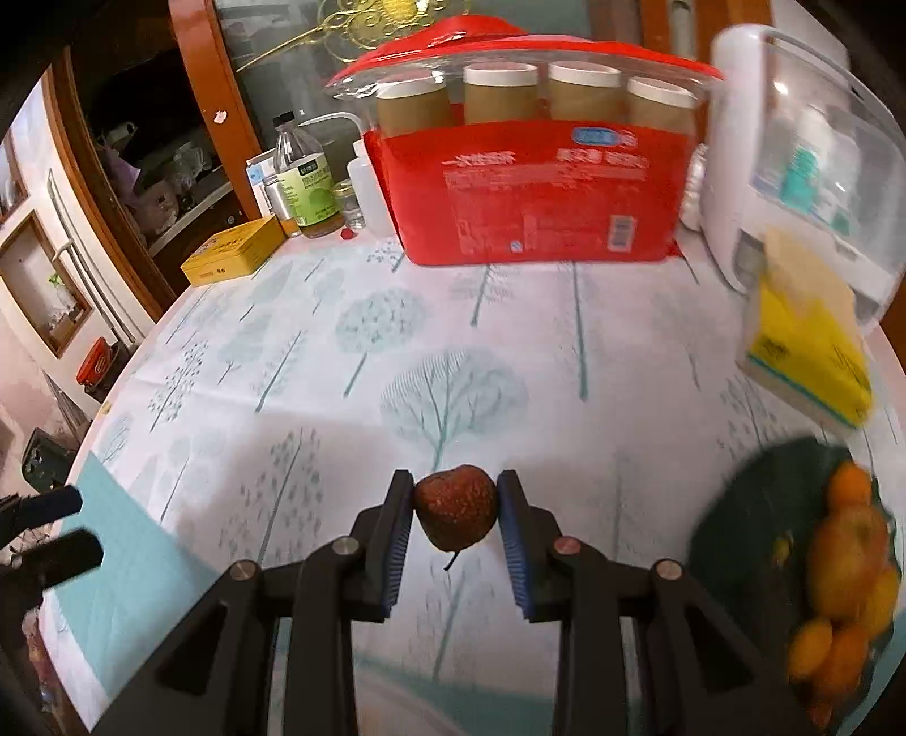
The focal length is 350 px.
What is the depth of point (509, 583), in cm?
15.8
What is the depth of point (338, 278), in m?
0.36
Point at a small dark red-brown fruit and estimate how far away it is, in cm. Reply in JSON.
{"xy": [455, 507], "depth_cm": 10.4}
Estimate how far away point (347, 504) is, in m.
0.20
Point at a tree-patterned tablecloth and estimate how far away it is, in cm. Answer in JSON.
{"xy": [397, 363], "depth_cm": 26.3}
